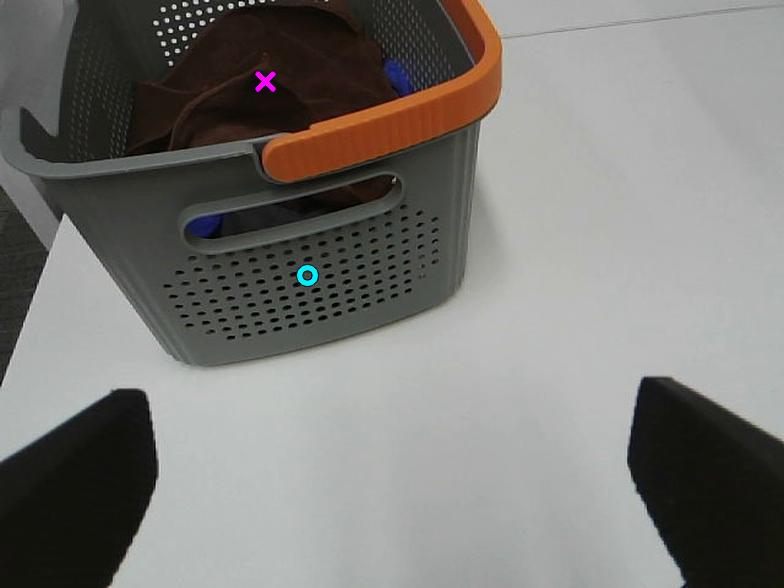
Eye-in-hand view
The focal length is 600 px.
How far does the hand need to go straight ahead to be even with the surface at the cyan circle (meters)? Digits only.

0.244

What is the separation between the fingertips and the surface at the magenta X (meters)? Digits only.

0.394

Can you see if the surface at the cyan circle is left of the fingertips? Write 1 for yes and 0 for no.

1

